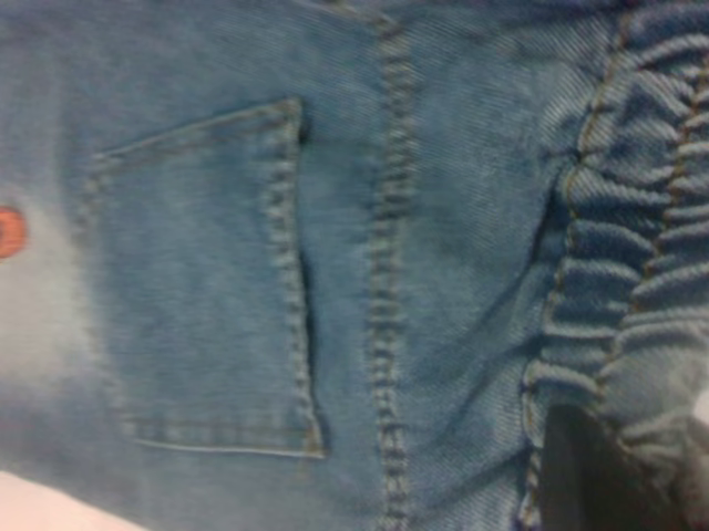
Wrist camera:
1. camera to the spot at pixel (692, 499) distance pls
9.3 cm
2. Of the two, the spot at pixel (597, 487) and the spot at pixel (547, 512), which one is farther back?
the spot at pixel (547, 512)
3. What's the depth of the spot at pixel (628, 482) in this frame?
9.7 cm
4. Could you estimate how far the spot at pixel (597, 490) is from the camera?
9.5 cm
